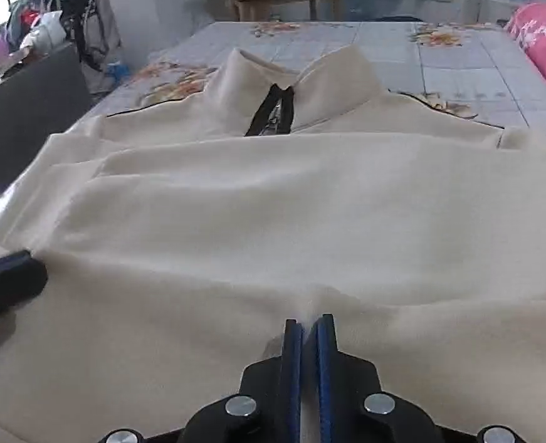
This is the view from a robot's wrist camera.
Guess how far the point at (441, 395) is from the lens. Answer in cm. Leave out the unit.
12.0
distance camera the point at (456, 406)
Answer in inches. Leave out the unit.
4.6
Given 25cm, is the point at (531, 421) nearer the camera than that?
Yes
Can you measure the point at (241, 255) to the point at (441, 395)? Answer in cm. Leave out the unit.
13.0
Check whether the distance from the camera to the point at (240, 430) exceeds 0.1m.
No
